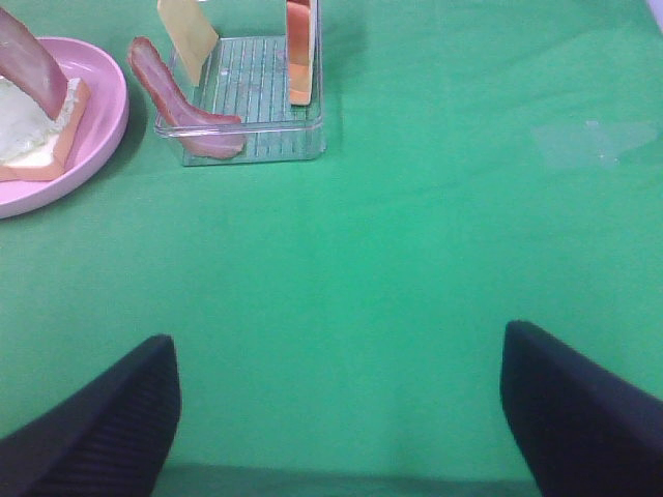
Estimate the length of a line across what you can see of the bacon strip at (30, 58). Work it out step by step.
Real span ≈ 3.5 cm
Endpoints: (12, 81), (41, 46)
Span in the image = √((41 − 12)² + (81 − 46)²) = 45 px
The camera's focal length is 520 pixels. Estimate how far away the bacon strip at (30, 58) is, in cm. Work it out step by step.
Depth = focal length × real span / span in the image = 520 × 3.5 / 45 = 40.4 cm
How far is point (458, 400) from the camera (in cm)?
32.0
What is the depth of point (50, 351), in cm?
35.0
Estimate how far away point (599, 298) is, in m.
0.35
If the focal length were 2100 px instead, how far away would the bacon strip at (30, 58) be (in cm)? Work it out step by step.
Depth = focal length × real span / span in the image = 2100 × 3.5 / 45 = 163.3 cm
